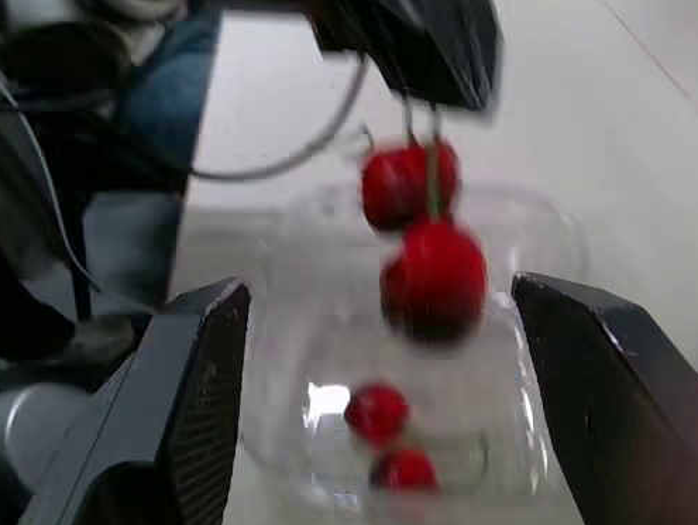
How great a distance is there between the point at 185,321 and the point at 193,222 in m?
0.332

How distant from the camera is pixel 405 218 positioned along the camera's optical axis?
0.501ft

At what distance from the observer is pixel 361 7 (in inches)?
5.18

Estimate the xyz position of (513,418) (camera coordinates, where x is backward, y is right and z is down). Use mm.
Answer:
(-269, 79, 74)

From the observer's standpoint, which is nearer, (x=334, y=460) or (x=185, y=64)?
(x=334, y=460)

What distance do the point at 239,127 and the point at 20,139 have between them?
23.04 inches

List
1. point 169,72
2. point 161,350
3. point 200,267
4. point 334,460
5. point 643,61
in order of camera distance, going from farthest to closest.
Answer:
point 169,72
point 643,61
point 200,267
point 334,460
point 161,350

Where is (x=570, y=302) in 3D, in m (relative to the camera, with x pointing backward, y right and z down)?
(-0.083, 0.033, 0.006)

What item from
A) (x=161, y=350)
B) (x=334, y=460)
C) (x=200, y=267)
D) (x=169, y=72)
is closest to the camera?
(x=161, y=350)

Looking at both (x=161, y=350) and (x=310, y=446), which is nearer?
(x=161, y=350)

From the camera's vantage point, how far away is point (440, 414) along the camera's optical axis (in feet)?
0.900

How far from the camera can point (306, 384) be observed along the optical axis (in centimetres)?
29.3

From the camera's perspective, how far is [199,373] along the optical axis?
69 mm

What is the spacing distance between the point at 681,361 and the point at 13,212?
1.118 metres

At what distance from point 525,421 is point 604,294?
202 mm

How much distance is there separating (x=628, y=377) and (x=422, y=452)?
0.209m

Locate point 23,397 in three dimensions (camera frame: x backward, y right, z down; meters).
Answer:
(-0.400, -0.238, 0.098)

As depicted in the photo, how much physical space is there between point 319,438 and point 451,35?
209 millimetres

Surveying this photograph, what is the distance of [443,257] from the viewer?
0.115m

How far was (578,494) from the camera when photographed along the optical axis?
0.081 meters

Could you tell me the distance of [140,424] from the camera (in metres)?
0.060

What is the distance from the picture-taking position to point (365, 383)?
29.0 centimetres

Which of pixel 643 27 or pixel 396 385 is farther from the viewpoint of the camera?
pixel 643 27
